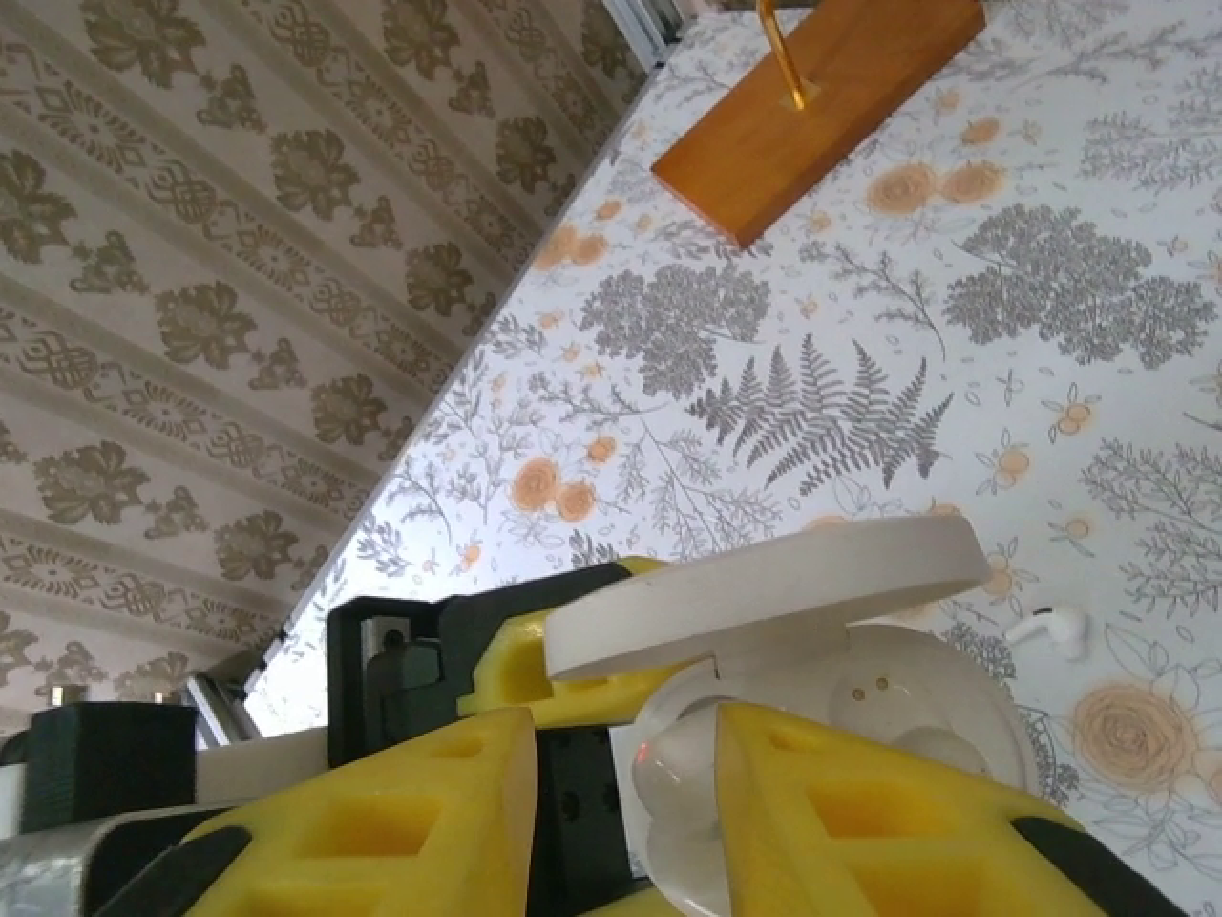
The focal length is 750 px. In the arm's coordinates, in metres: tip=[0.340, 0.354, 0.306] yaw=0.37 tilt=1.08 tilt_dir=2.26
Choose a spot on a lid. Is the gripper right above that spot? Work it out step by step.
Lid: at (770, 593)
Going straight down, the gripper lands at: (700, 766)
Offset right in the picture ≈ 0.024 m
Offset up in the picture ≈ 0.012 m
Picture right, in the arm's axes = (cos(yaw), sin(yaw)) = (cos(0.37), sin(0.37)) = (0.932, 0.362)
Picture up, in the arm's axes = (-sin(yaw), cos(yaw)) = (-0.362, 0.932)
Move = offset right · picture right + offset up · picture up = 0.024 · (0.932, 0.362) + 0.012 · (-0.362, 0.932) = (0.018, 0.020) m
Target = tip + move = (0.340, 0.354) + (0.018, 0.020) = (0.358, 0.374) m
Length of the move = √(0.018² + 0.020²) = 0.027 m
Lined up (within 0.02 m)? 0.027 ≥ 0.02, so no
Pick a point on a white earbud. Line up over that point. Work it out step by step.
White earbud: at (1066, 625)
Going straight down, the gripper lands at: (700, 766)
Offset right in the picture ≈ 0.058 m
Offset up in the picture ≈ 0.085 m
Picture right, in the arm's axes = (cos(yaw), sin(yaw)) = (cos(0.37), sin(0.37)) = (0.932, 0.362)
Picture up, in the arm's axes = (-sin(yaw), cos(yaw)) = (-0.362, 0.932)
Move = offset right · picture right + offset up · picture up = 0.058 · (0.932, 0.362) + 0.085 · (-0.362, 0.932) = (0.023, 0.100) m
Target = tip + move = (0.340, 0.354) + (0.023, 0.100) = (0.363, 0.454) m
Length of the move = √(0.023² + 0.100²) = 0.103 m
Already lined up (within 0.02 m)? 0.103 ≥ 0.02, so no
